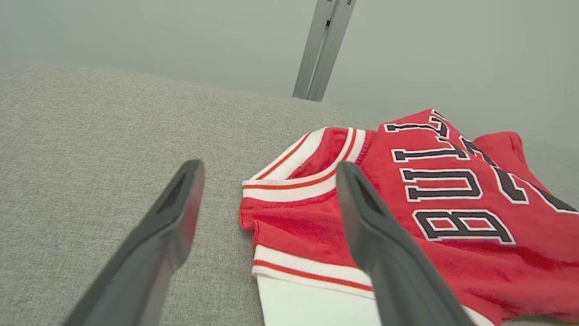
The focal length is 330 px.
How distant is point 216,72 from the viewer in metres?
0.72

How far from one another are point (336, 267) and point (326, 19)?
23.65 inches

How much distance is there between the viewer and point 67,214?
0.21 meters

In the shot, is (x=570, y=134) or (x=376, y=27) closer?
(x=376, y=27)

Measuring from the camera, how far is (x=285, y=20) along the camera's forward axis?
678 mm

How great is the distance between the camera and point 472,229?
0.26 meters

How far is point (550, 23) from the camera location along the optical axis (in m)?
0.75

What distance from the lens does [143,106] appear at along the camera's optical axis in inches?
13.30

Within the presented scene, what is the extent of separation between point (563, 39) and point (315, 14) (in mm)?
584

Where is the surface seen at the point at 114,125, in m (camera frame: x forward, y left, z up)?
(0.297, 0.168, 0.037)

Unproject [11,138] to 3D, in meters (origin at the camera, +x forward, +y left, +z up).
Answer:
(0.251, 0.235, 0.021)

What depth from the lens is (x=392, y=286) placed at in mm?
71

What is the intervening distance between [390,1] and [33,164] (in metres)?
0.69

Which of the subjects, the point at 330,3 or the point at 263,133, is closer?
the point at 263,133

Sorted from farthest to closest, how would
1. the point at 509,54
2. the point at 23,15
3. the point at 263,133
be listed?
the point at 509,54 → the point at 23,15 → the point at 263,133

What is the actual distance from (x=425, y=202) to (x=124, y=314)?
0.25 m

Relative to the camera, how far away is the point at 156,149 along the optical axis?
281 millimetres

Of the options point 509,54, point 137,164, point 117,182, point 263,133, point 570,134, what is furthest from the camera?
point 570,134

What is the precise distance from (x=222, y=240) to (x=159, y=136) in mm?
132

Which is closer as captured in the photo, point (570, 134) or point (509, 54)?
point (509, 54)

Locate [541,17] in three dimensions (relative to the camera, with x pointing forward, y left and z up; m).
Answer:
(0.738, -0.557, 0.321)

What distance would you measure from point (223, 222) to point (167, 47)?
1.891 feet

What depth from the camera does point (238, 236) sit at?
0.754 feet
